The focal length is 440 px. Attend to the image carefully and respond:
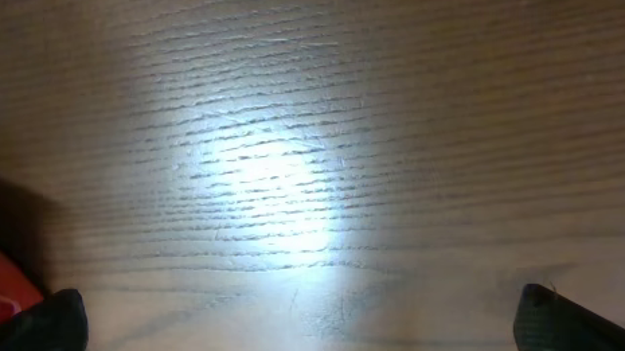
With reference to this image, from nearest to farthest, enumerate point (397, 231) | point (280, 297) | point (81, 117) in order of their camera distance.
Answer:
point (81, 117)
point (397, 231)
point (280, 297)

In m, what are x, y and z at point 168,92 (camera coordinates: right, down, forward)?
(-0.057, -0.033, 0.170)

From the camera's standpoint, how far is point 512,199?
192 mm

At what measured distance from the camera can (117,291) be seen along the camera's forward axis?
8.94 inches

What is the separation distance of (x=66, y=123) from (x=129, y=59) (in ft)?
0.138

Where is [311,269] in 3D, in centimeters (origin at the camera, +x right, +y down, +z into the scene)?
(-0.1, 4.6, 21.5)

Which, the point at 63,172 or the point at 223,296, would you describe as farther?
the point at 223,296

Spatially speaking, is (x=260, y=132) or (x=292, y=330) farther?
(x=292, y=330)

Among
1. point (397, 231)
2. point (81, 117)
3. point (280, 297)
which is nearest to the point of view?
point (81, 117)

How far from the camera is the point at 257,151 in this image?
18.3 centimetres

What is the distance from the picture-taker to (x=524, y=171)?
0.608 feet

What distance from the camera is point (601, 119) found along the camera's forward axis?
0.173m

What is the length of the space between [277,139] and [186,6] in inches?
2.42

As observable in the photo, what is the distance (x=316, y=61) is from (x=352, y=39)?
0.051 feet

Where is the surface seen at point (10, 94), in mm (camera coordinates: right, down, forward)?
(-124, -33, 172)

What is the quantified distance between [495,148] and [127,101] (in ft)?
0.495

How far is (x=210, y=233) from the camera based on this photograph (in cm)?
20.6

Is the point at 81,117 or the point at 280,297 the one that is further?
the point at 280,297

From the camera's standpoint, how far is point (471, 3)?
15.1 cm

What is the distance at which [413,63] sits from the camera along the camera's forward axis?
0.163 meters

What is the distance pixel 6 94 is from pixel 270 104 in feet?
0.357

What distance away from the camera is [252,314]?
232 mm

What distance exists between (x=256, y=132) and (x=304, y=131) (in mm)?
20
